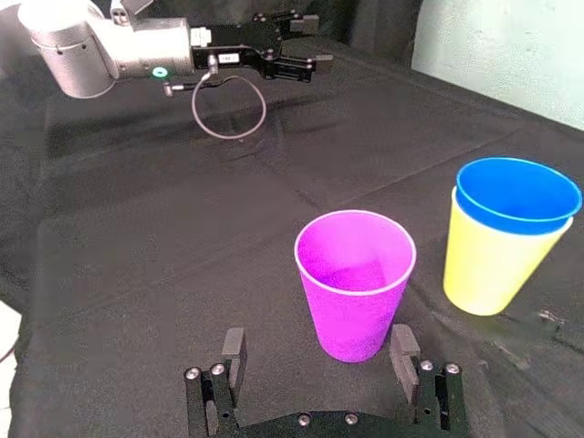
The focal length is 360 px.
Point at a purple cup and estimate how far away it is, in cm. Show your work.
Position in the image: (356, 255)
Endpoints: (319, 342), (371, 212)
Size in the image = √((371 − 319)² + (342 − 212)²) = 140 px
Actual size ≈ 8.7 cm
Depth = focal length × actual size ÷ size in the image = 360 × 8.7 ÷ 140 = 22.4 cm
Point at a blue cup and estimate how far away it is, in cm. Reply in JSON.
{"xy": [514, 195], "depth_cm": 23.2}
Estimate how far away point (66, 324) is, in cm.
26.6
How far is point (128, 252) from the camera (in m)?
0.321
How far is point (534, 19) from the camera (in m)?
0.671
